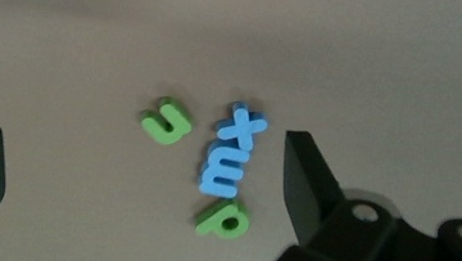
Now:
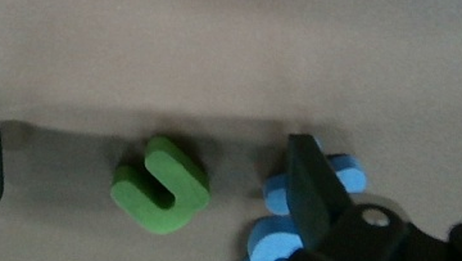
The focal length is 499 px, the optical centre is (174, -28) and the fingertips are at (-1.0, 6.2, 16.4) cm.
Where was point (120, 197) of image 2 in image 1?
[146, 126]
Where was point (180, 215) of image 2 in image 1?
[175, 135]
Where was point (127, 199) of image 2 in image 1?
[149, 127]
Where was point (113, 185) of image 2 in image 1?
[142, 120]
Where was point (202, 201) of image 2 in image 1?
[187, 129]
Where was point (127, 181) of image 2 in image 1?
[150, 118]
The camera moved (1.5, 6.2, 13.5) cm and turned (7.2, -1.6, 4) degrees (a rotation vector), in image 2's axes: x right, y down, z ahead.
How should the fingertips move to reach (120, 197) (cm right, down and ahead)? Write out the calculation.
In image 1: (146, 126)
Lens distortion: small
Without the rotation = (146, 126) rotated by (-7.2, 1.6, -4) degrees = (173, 199)
Shift in x = 173 - 120 = 53 px
Pixels from centre = 173 - 174 = -1 px
Depth = (focal length × move right - pixels from centre × move ahead) / shift = (499 × 1.5 - (-1) × 13.5) / 53 = (748.5 - (-13.5)) / 53 = 762 / 53 = 14.4 cm
Right of the camera = (x - centre x) × depth / focal length = (120 - 174) × 14.4 / 499 = -1.6 cm
Down from the camera = (y - centre y) × depth / focal length = (197 - (-28)) × 14.4 / 499 = 6.5 cm
From the fingertips = (right, down, depth) - fingertips = (-1.6, 6.5, 14.4) - (-1.0, 6.2, 16.4) = (-0.6, 0.3, -2.0) cm
Between the fingers? yes
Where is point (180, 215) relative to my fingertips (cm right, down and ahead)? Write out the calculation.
In image 1: (175, 135)
Lens distortion: small
Without the rotation = (175, 135) rotated by (-7.2, 1.6, -4) degrees = (204, 207)
Shift in x = 204 - 180 = 24 px
Pixels from centre = 204 - 174 = 30 px
Depth = (focal length × move right - pixels from centre × move ahead) / shift = (499 × 1.5 - 30 × 13.5) / 24 = (748.5 - 405) / 24 = 343.5 / 24 = 14.3 cm
Right of the camera = (x - centre x) × depth / focal length = (180 - 174) × 14.3 / 499 = 0.2 cm
Down from the camera = (y - centre y) × depth / focal length = (215 - (-28)) × 14.3 / 499 = 7.0 cm
From the fingertips = (right, down, depth) - fingertips = (0.2, 7.0, 14.3) - (-1.0, 6.2, 16.4) = (1.2, 0.8, -2.1) cm
Between the fingers? yes
